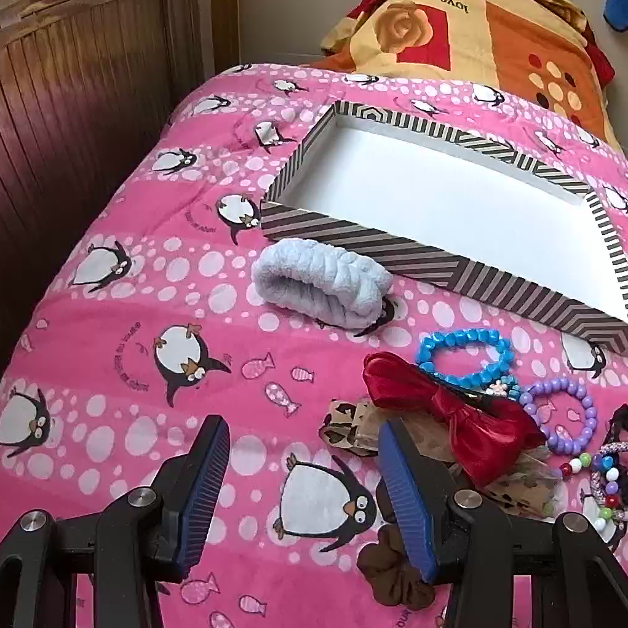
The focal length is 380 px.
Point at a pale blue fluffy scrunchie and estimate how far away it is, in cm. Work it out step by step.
Location: (336, 286)
Edge pixels: (258, 259), (382, 302)
Span in pixels = √((382 − 258)² + (302 − 259)²) = 131 px
True span ≈ 7.9 cm
Depth = focal length × true span ÷ span in pixels = 380 × 7.9 ÷ 131 = 22.9 cm
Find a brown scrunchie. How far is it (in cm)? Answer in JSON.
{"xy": [384, 563], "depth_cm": 15.3}
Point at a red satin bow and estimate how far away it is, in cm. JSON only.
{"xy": [486, 441], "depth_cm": 15.6}
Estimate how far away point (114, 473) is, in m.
0.182
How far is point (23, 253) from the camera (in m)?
0.341
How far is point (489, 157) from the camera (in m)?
0.361
